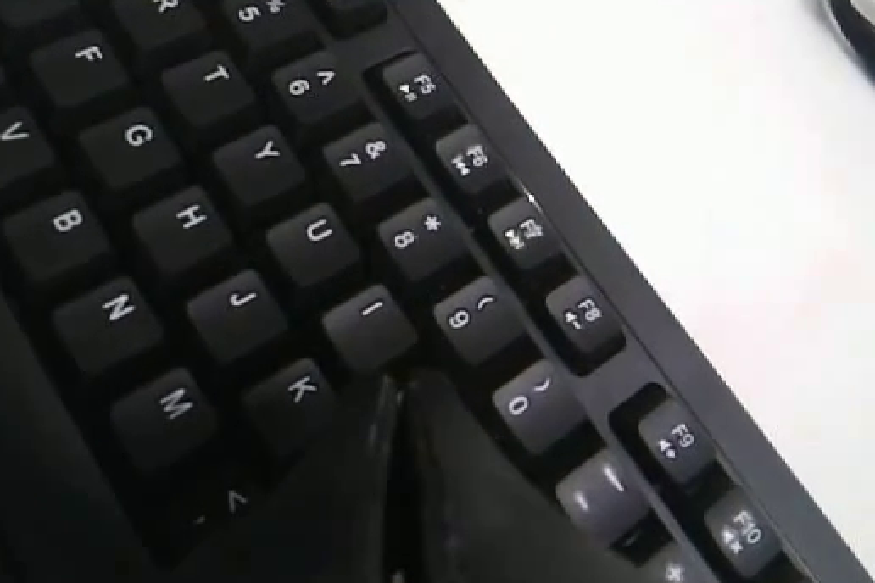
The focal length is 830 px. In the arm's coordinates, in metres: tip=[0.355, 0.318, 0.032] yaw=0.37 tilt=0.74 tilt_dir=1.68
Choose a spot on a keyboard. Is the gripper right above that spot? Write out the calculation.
Keyboard: pixel (207, 178)
Going straight down, the gripper lands at: (357, 486)
Offset right in the image ≈ -0.030 m
Offset up in the image ≈ 0.056 m
Image right, in the arm's axes = (cos(yaw), sin(yaw)) = (cos(0.37), sin(0.37)) = (0.932, 0.362)
Image up, in the arm's axes = (-sin(yaw), cos(yaw)) = (-0.362, 0.932)
Move = offset right × image right + offset up × image up = -0.030 × (0.932, 0.362) + 0.056 × (-0.362, 0.932) = (-0.048, 0.041) m
New position = tip + move = (0.355, 0.318) + (-0.048, 0.041) = (0.307, 0.359) m
Length of the move = √((-0.048)² + 0.041²) = 0.063 m
Lined up (within 0.02 m)? 0.063 ≥ 0.02, so no
